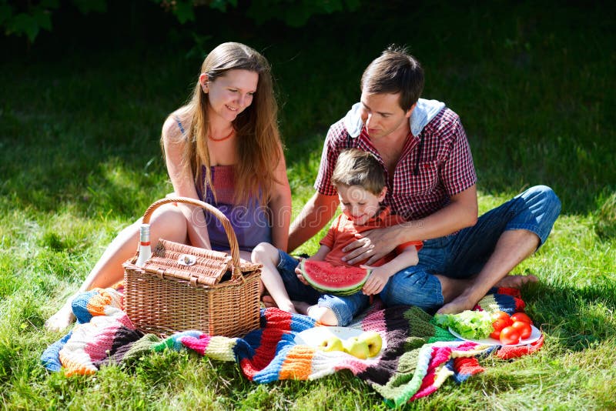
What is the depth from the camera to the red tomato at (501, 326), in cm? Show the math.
Edges: (509, 320), (494, 338)
Physical size across the view ≈ 11.3 cm
Apparent size = √((509 - 494)² + (338 - 320)²) = 23 px
Focal length ≈ 700 px
Depth = focal length × physical size / apparent size = 700 × 11.3 / 23 = 343.9 cm
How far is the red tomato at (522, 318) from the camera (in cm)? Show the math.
Edges: (510, 318), (531, 321)
Physical size across the view ≈ 10.5 cm
Apparent size = √((531 - 510)² + (321 - 318)²) = 21 px
Depth = focal length × physical size / apparent size = 700 × 10.5 / 21 = 350.0 cm
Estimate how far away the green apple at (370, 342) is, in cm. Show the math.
Edges: (364, 332), (377, 355)
Physical size across the view ≈ 11.8 cm
Apparent size = √((377 - 364)² + (355 - 332)²) = 26 px
Depth = focal length × physical size / apparent size = 700 × 11.8 / 26 = 317.7 cm
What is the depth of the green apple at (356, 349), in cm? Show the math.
Edges: (343, 344), (369, 355)
Physical size across the view ≈ 12.2 cm
Apparent size = √((369 - 343)² + (355 - 344)²) = 28 px
Depth = focal length × physical size / apparent size = 700 × 12.2 / 28 = 305.0 cm
